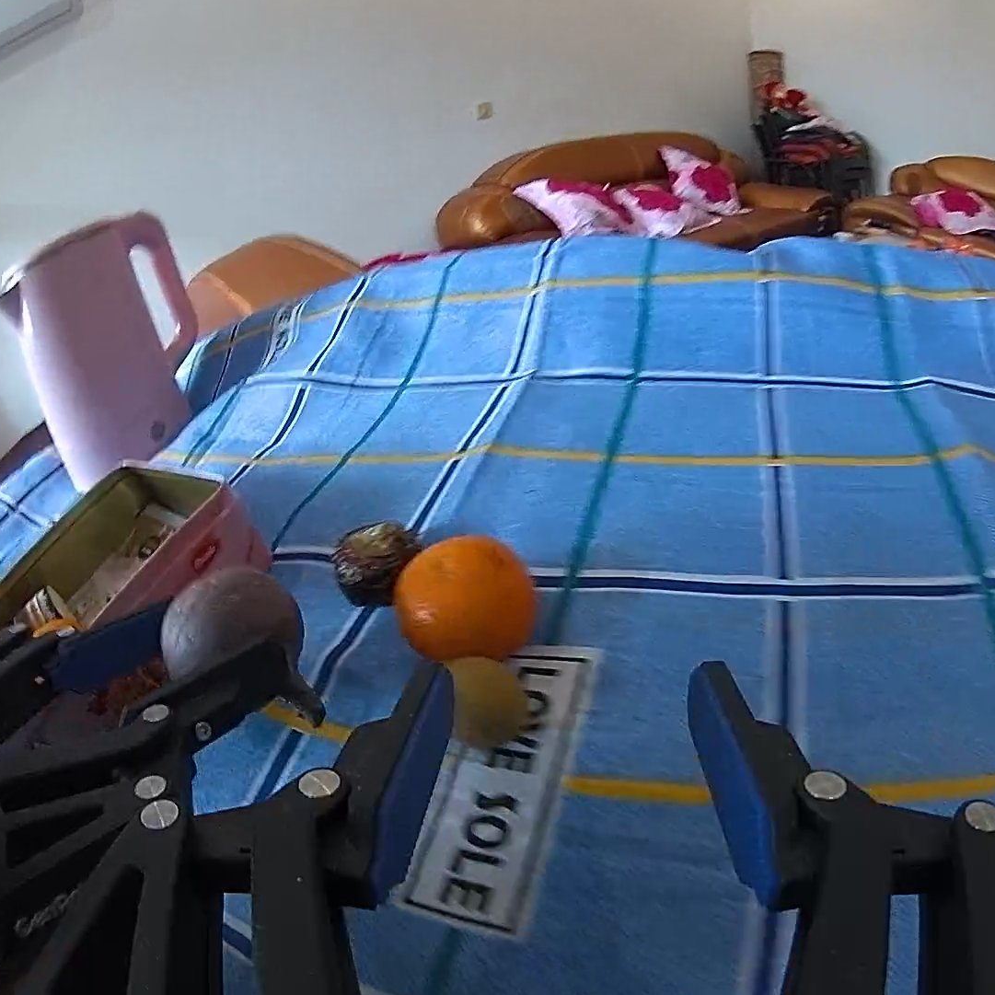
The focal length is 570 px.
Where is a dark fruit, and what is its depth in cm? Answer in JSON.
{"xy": [374, 555], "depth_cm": 20.8}
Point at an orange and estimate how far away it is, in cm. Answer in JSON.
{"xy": [466, 597], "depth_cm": 16.8}
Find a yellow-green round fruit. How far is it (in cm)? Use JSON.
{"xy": [491, 705], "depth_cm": 15.1}
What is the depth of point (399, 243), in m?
2.222
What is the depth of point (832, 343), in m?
0.300
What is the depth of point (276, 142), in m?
1.656
